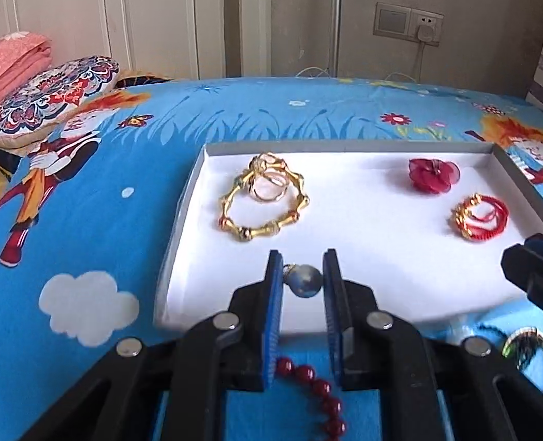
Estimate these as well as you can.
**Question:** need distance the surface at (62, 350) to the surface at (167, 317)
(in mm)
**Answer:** It's about 93mm.

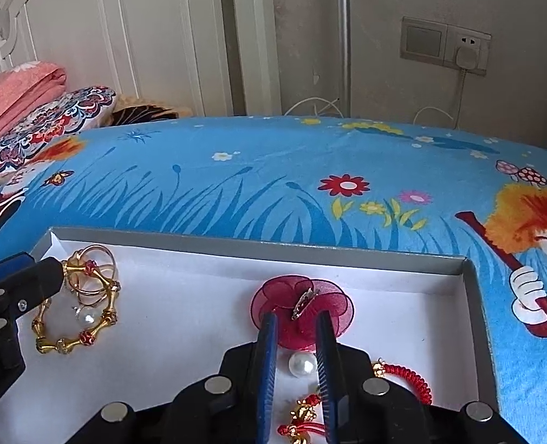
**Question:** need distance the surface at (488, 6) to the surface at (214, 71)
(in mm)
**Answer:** It's about 600mm.

